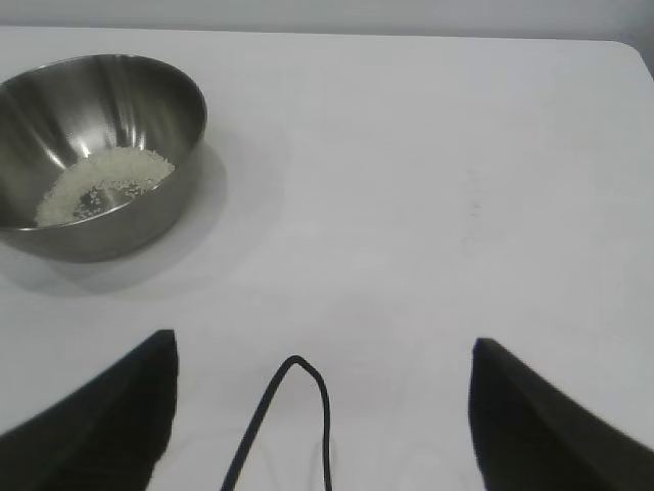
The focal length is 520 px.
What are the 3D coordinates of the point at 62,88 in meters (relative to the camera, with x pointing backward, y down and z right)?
(-0.486, -0.134, -0.245)

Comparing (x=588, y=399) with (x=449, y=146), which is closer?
(x=588, y=399)

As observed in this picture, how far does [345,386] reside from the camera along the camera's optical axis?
0.369 m

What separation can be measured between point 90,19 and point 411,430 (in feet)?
2.343

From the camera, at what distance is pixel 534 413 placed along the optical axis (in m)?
0.090

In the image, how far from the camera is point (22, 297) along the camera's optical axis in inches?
16.61

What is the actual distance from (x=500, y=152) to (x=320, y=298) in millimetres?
248

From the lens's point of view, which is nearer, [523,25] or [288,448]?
[288,448]

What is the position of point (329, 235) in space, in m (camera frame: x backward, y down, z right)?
(-0.461, 0.001, -0.001)

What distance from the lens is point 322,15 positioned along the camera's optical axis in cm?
72.2

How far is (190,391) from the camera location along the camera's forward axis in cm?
36.9

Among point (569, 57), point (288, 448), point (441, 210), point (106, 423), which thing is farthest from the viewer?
point (569, 57)

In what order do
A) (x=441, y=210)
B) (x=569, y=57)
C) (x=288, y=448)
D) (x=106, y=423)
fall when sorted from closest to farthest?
1. (x=106, y=423)
2. (x=288, y=448)
3. (x=441, y=210)
4. (x=569, y=57)

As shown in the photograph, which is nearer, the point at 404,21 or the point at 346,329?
the point at 346,329

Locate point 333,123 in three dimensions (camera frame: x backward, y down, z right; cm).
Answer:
(-56.5, -12.0, 0.4)

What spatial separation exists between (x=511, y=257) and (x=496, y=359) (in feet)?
1.158

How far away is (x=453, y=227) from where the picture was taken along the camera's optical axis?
464 mm

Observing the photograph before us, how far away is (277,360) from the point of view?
0.383 metres

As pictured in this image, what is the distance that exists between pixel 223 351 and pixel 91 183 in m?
0.222

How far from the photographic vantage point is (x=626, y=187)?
490 mm

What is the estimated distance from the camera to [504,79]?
61.1 cm

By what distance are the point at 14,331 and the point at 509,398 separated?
409 mm

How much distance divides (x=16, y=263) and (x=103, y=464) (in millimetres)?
426
